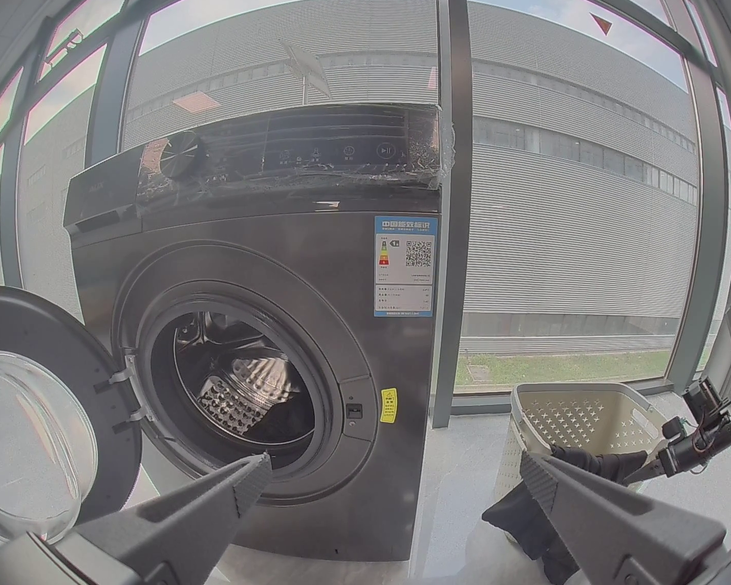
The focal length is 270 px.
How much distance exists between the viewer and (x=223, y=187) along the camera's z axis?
274 mm

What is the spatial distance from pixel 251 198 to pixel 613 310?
1379 mm

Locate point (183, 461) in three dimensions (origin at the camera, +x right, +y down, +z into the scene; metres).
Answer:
(-0.361, 0.311, 0.395)

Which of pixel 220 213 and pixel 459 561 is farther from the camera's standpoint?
pixel 459 561

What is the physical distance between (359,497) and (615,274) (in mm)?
1272

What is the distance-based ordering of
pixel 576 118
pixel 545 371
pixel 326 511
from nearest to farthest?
pixel 326 511
pixel 576 118
pixel 545 371

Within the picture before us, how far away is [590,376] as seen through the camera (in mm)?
965

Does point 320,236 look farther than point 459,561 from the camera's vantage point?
No

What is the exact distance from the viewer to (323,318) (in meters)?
0.310

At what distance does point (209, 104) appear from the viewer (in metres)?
0.875

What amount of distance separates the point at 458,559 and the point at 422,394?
51.9 cm

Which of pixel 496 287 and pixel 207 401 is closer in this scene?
pixel 207 401

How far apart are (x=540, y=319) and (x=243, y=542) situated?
122.5 cm

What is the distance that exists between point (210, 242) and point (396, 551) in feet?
2.203

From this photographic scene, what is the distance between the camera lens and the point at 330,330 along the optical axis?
313 millimetres

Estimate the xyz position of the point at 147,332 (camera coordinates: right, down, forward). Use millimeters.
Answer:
(-332, 51, 338)

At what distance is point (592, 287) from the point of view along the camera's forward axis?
0.883 m

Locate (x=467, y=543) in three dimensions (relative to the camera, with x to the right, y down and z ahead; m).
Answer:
(0.242, 0.614, 0.450)

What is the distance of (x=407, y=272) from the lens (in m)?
0.288

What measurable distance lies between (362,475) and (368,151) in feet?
1.437

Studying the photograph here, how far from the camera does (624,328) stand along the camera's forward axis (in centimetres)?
90.6

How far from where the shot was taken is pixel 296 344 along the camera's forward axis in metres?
0.321

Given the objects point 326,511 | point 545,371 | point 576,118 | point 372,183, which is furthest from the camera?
point 545,371
